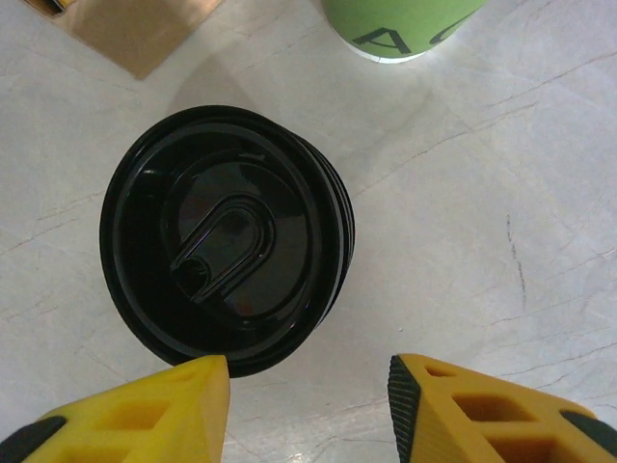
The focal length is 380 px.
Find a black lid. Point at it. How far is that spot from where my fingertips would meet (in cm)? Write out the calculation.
Where the fingertips would meet: pixel (310, 375), depth ≈ 9.3 cm
Black lid: pixel (228, 217), depth ≈ 14.6 cm
Forward = object depth - fingertip depth = 14.6 - 9.3 = 5.3 cm
Right of the fingertips ≈ -3.1 cm
Down from the fingertips ≈ -4.1 cm
Distance = sqrt(forward^2 + right^2 + down^2) = sqrt(5.3^2 + (-3.1)^2 + (-4.1)^2) = 7.4 cm
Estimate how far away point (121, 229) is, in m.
0.139
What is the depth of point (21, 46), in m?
0.181
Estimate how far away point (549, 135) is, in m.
0.170
